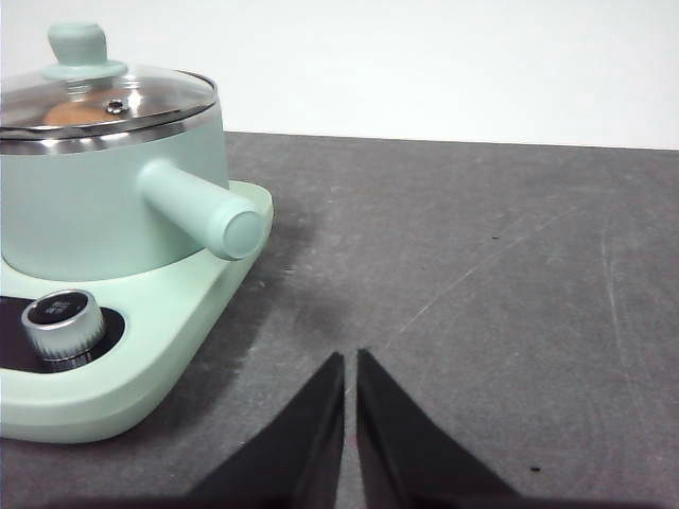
(1) the depth at point [107, 475]?
Solution: Approximately 24.0 cm
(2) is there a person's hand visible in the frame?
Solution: No, there's no hand in view.
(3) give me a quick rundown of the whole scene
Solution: A mint-green pot and its base are on the left side of a scuffed dark grey tabletop, with something orange-brown showing through the glass lid. The rest of the table is mostly bare, and the background is plain white. Two dark gripper fingers come in from the bottom edge.
(4) Give me the range from the camera to point [139, 366].
Solution: Approximately 22.9 cm
(5) How much deeper does point [612, 304] sit in the image than the point located at [74, 111]?
Solution: Approximately 10.5 cm
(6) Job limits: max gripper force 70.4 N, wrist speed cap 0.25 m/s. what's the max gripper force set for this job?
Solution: The max gripper force is 70.4 N.
(7) If I'm looking through this camera, how far away is point [184, 65]?
Solution: Approximately 70.5 cm
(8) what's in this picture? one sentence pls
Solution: A pale green pot with a glass lid sits on a matching base with a silver knob, on a dark grey table, with dark gripper fingers at the bottom of the frame.
